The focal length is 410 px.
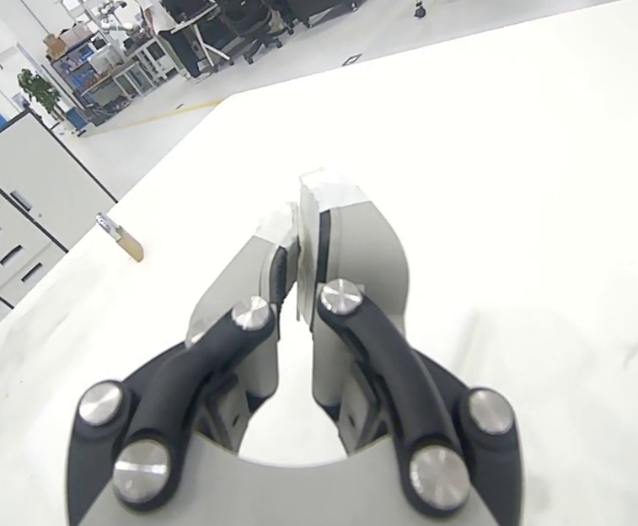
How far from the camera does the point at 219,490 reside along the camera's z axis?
0.06 m

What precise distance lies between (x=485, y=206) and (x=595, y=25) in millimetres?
198

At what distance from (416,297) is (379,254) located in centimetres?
12.7

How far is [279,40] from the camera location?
3.97 metres

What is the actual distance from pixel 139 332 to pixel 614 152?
1.134 feet

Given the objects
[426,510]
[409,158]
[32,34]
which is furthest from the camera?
[32,34]

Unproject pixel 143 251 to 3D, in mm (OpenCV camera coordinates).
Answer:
(-193, -13, 439)

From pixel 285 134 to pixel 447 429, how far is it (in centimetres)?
43.2

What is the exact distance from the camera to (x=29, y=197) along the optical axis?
67.56 inches

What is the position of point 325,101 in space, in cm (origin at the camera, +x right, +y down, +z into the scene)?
(1.2, -19.4, 46.4)

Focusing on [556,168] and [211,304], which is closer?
[211,304]

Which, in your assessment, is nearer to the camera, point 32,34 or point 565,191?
point 565,191

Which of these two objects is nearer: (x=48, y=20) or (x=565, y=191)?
(x=565, y=191)

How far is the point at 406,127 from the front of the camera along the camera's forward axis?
1.115 ft

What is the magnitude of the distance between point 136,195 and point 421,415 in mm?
607

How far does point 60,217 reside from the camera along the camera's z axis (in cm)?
185.4

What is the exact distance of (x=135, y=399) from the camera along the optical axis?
0.238 ft

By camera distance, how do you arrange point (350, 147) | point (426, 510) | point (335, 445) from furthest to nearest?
1. point (350, 147)
2. point (335, 445)
3. point (426, 510)

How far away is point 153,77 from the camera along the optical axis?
5.05 metres

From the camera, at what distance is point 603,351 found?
168 mm

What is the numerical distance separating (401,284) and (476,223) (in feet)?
0.50

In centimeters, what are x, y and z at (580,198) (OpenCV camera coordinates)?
(13.4, -3.4, 21.4)

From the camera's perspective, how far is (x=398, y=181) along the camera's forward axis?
0.30 meters
